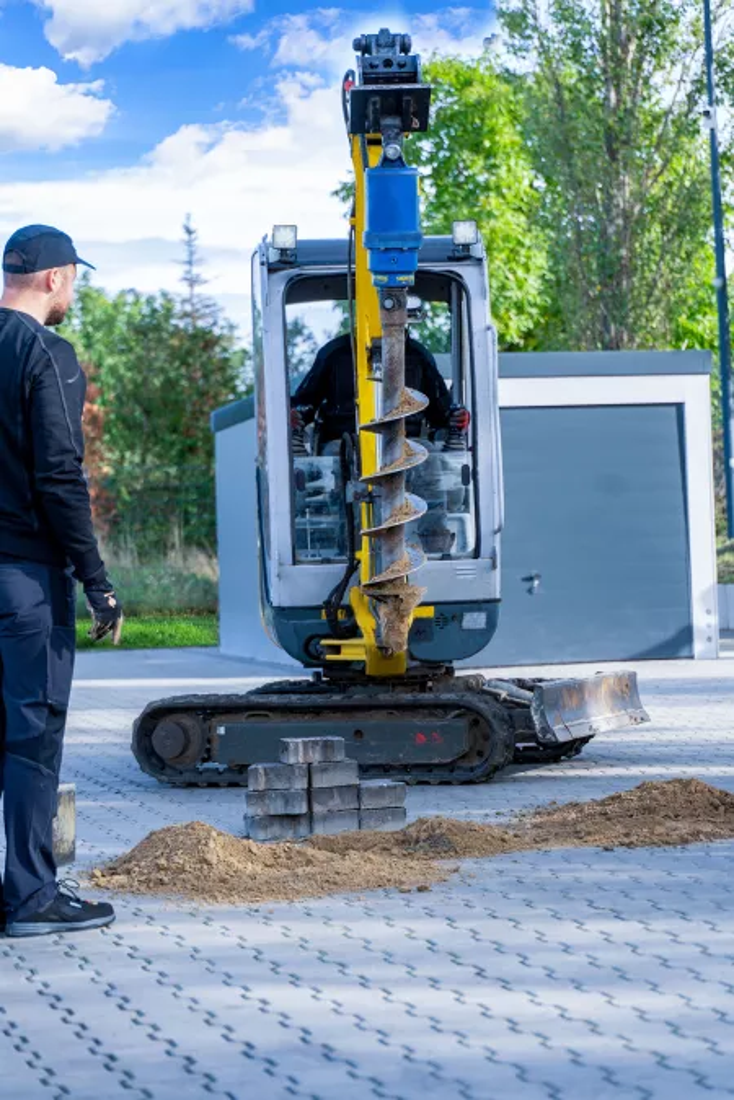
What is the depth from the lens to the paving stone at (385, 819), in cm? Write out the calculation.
Opposite edges: (359, 820), (406, 817)
Physical size across the line of sight ≈ 21.8 cm
Size in the image = √((406 - 359)² + (820 - 817)²) = 47 px
Focal length ≈ 1860 px
Depth = focal length · physical size / size in the image = 1860 · 21.8 / 47 = 862.7 cm
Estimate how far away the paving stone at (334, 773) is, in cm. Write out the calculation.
Opposite edges: (309, 776), (358, 771)
Physical size across the line of sight ≈ 22.2 cm
Size in the image = √((358 - 309)² + (776 - 771)²) = 49 px
Depth = focal length · physical size / size in the image = 1860 · 22.2 / 49 = 842.7 cm
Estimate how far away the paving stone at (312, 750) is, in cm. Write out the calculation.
Opposite edges: (280, 752), (345, 749)
Physical size across the line of sight ≈ 29.8 cm
Size in the image = √((345 - 280)² + (752 - 749)²) = 65 px
Depth = focal length · physical size / size in the image = 1860 · 29.8 / 65 = 852.7 cm
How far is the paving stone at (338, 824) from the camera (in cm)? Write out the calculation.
Opposite edges: (311, 823), (359, 821)
Physical size across the line of sight ≈ 21.6 cm
Size in the image = √((359 - 311)² + (823 - 821)²) = 48 px
Depth = focal length · physical size / size in the image = 1860 · 21.6 / 48 = 837.0 cm
